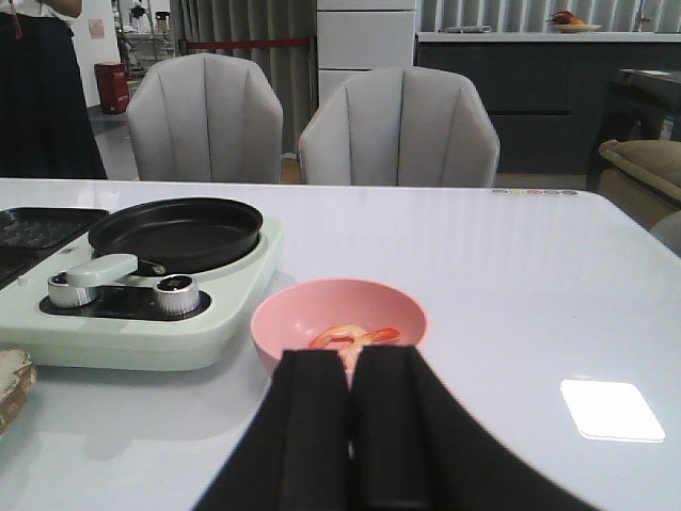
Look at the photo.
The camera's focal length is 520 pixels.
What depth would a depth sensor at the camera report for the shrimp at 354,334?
44.1 centimetres

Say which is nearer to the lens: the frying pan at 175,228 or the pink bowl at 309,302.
the pink bowl

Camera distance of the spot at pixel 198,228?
57.3 centimetres

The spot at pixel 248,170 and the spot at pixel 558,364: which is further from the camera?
the spot at pixel 248,170

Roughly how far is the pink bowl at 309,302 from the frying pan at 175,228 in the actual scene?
21.0 centimetres

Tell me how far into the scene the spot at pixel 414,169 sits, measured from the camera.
133.4 centimetres

